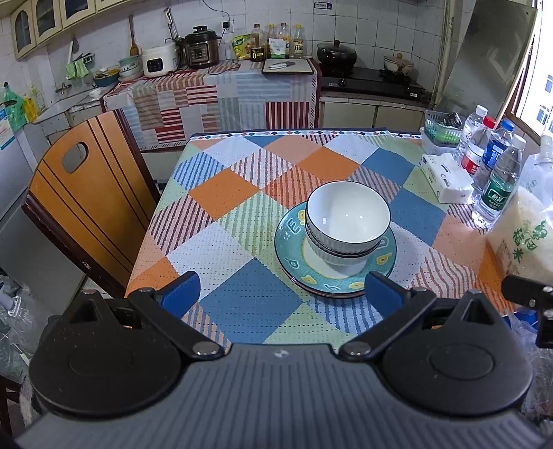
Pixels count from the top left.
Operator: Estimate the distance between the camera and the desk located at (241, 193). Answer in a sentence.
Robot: It's roughly 22.4 inches from the lens.
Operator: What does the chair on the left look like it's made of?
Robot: Wood
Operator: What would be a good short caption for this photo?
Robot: Robot gripper above a kitchen table
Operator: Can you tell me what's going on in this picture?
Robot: A robot gripper hovers over a kitchen table with a colourful patchwork-patterned cloth, where white bowls sit stacked on plates, with bottles to the right and a cluttered counter behind.
